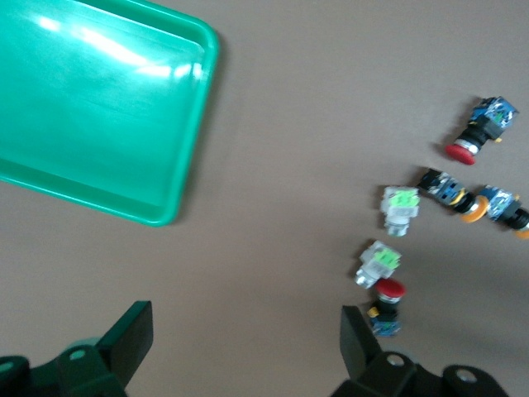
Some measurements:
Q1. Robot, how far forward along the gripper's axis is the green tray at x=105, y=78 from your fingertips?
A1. 0.237 m

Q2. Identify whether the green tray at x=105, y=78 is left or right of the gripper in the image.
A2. left

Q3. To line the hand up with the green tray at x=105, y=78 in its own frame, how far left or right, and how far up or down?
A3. left 0.185 m / up 0.191 m

